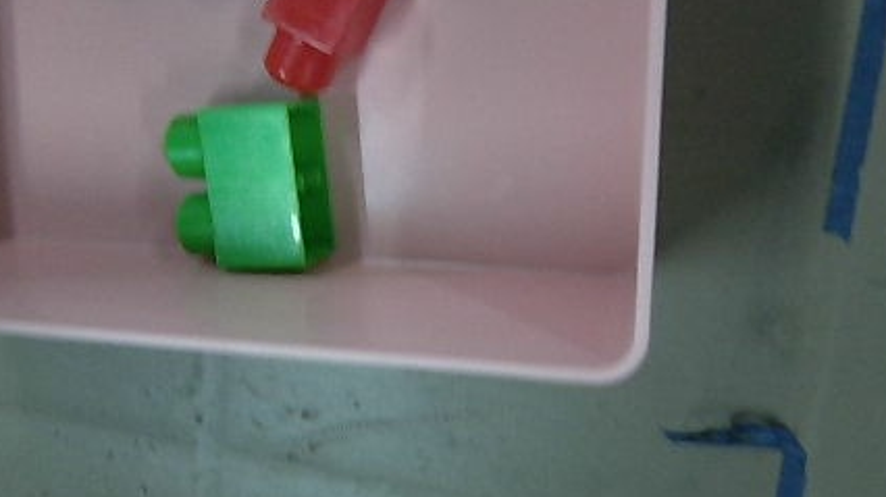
What's the green block @ (x=261, y=217)'s width?
Around 5.5 cm
Depth of the green block @ (x=261, y=217) from the viewer?
Around 36.8 cm
